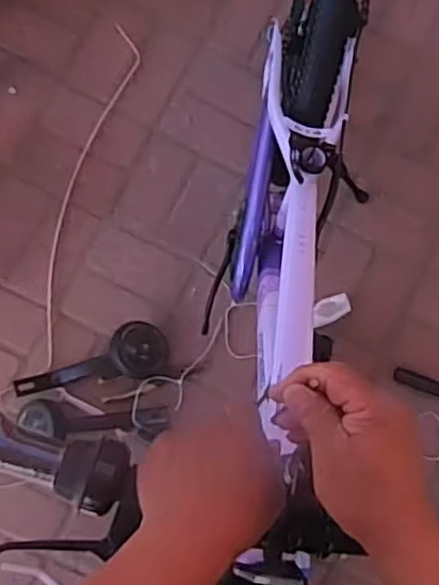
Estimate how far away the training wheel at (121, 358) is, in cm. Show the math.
Edge pixels: (12, 383), (170, 363)
Real size ≈ 29.1 cm
Size in the image = √((170 − 12)² + (383 − 363)²) = 159 px
Focal length ≈ 670 px
Distance from the camera = focal length × real size ÷ size in the image = 670 × 29.1 ÷ 159 = 122.6 cm
